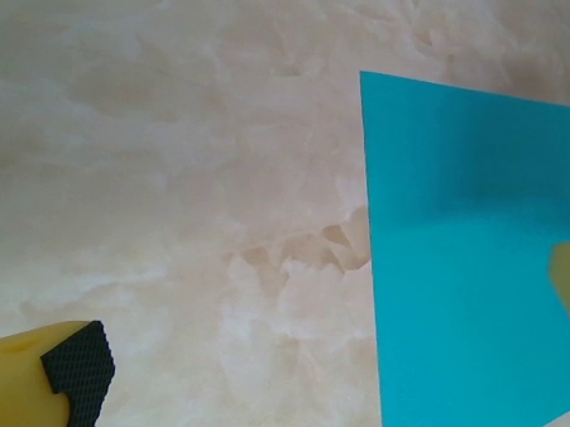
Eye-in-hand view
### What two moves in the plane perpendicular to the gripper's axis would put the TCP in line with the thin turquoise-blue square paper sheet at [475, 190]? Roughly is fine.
7 cm right, 6 cm down.

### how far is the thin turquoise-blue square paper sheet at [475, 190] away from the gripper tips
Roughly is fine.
19 cm.

